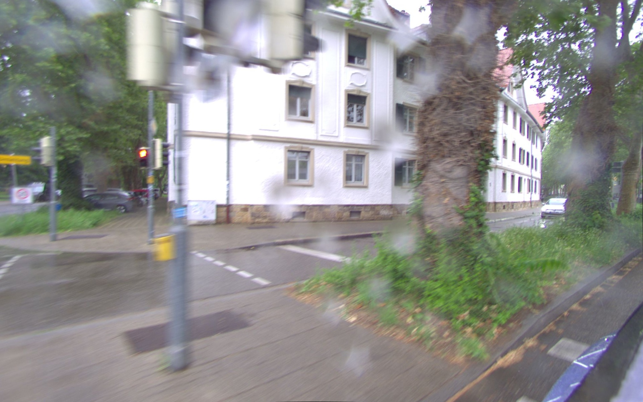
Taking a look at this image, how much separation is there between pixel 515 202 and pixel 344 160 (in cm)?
2336

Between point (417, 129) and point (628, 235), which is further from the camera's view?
point (628, 235)

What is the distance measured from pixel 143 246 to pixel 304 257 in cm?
766

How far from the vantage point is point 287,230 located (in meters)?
12.8

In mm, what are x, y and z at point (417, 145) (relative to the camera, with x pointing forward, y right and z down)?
(4979, 1501, -743)

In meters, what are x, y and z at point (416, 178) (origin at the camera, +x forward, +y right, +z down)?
(5.22, 1.56, -0.28)

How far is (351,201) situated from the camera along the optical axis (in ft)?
55.9

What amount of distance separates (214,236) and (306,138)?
6.65 meters

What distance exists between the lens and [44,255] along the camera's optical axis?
27.5 ft

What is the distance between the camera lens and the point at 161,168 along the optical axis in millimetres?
10328

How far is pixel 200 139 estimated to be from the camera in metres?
14.3

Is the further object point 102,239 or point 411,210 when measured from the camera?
point 102,239

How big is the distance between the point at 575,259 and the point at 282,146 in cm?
1167

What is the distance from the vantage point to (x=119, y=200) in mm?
22288

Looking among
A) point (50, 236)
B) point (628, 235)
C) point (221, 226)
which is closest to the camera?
point (628, 235)

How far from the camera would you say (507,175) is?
1194 inches

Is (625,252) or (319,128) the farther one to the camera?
(319,128)

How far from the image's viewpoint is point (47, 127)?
15225mm

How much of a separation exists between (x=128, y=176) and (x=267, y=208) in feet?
121

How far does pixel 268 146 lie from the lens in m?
15.2

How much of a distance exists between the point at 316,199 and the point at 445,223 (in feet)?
38.5

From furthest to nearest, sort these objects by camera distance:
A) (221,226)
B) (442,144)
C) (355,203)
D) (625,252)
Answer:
(355,203)
(221,226)
(625,252)
(442,144)

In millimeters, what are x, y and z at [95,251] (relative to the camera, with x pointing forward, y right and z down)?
(8961, -5985, 1419)
